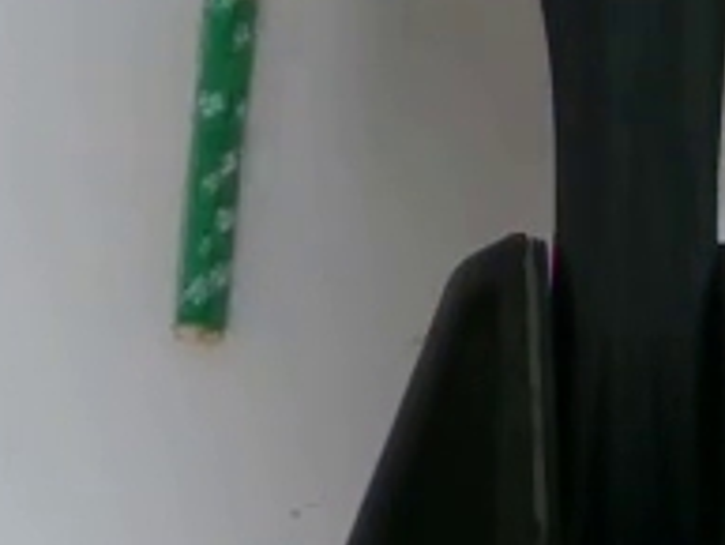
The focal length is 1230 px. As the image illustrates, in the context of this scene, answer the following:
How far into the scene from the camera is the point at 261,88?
0.281 meters

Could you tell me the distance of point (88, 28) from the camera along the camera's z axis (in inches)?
11.30

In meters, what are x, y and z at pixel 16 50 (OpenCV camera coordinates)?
(-0.075, -0.049, 0.290)

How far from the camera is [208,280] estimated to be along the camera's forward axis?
0.282 metres

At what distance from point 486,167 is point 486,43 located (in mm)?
27

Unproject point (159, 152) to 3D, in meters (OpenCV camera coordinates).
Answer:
(-0.044, -0.027, 0.287)

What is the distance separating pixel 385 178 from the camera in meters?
0.278

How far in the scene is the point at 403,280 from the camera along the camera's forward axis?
0.917ft

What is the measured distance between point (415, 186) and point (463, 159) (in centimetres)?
1.3

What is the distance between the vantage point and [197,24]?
11.09 inches

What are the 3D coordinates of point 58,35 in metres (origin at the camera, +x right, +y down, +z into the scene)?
(-0.066, -0.053, 0.288)

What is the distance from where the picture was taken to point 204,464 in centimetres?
29.4

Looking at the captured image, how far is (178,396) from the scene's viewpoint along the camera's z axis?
294 millimetres

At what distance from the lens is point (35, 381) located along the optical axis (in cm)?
29.9
